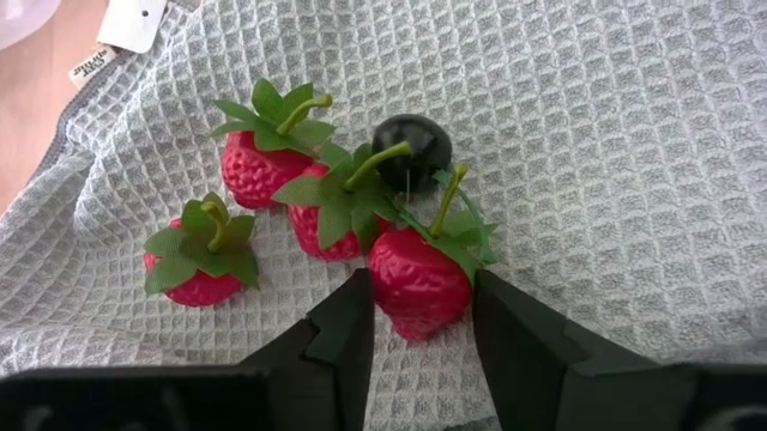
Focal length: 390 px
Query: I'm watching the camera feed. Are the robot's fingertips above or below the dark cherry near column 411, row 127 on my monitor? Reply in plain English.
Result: The robot's fingertips appear below the dark cherry near column 411, row 127 in the picture.
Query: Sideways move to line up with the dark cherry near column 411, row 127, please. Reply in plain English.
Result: The lateral move that lines the hand up with the dark cherry near column 411, row 127 is 0.003 m left.
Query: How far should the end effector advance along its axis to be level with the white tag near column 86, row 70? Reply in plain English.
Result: The along-axis distance from the fingertips to the white tag near column 86, row 70 works out to 0.104 m.
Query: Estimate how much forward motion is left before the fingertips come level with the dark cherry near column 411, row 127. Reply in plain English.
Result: In the gripper's forward direction, the gap from the tips to the dark cherry near column 411, row 127 measures 0.020 m.
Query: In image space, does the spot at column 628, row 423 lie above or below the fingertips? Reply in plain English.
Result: The spot at column 628, row 423 appears below the fingertips in the camera image.
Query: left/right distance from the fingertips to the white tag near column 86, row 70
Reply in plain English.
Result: The left/right displacement of the white tag near column 86, row 70 relative to the tool tip is 0.157 m left.
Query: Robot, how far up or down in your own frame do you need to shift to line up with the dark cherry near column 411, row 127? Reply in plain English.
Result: Seen from the wrist camera, the dark cherry near column 411, row 127 sits off the gripper axis vertically, at 0.042 m up.
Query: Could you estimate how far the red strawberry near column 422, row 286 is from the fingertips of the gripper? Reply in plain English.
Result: Straight-line range from the fingertips to the red strawberry near column 422, row 286: 0.015 m.
